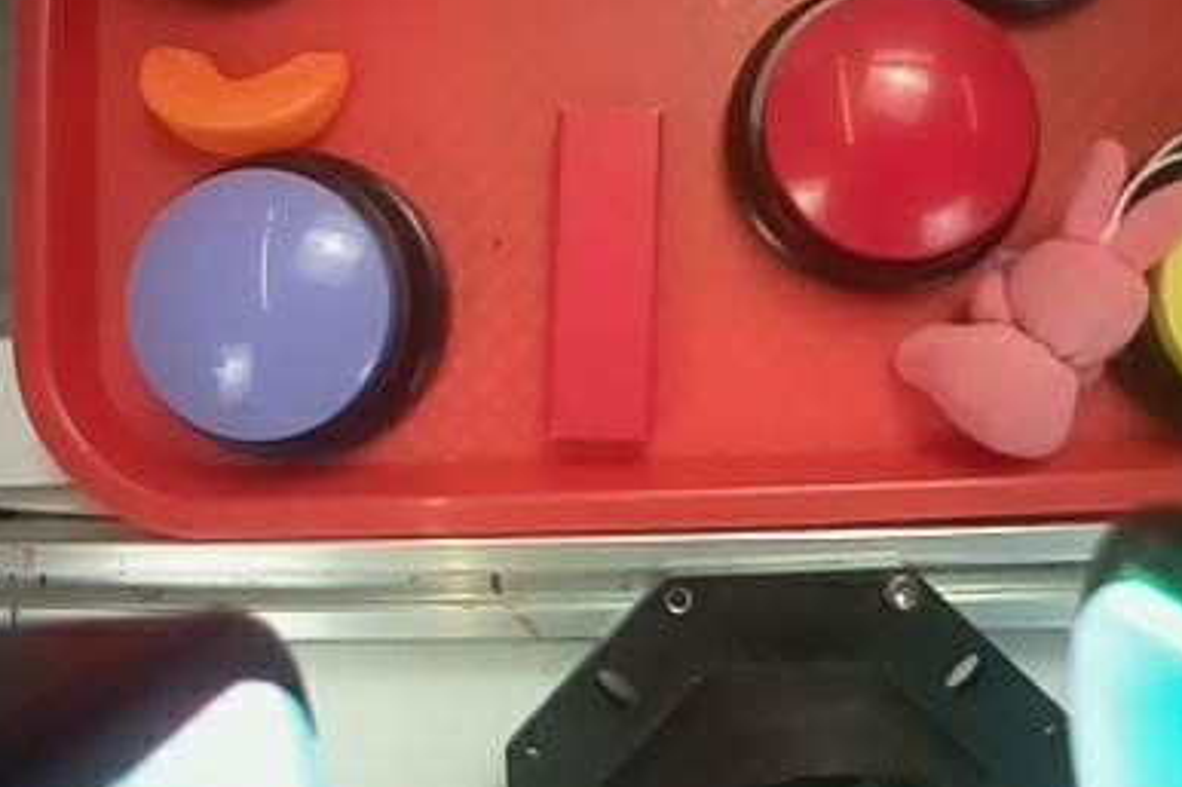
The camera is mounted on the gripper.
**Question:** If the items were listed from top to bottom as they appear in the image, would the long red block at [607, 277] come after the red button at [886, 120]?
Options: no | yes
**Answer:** yes

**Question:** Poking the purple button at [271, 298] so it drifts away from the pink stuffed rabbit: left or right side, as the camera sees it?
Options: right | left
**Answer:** right

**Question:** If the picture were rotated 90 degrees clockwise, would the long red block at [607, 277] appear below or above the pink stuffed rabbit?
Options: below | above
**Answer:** above

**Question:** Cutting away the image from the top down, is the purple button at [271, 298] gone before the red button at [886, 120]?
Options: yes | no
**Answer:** no

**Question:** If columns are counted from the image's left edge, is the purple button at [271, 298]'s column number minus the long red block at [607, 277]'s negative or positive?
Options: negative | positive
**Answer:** negative

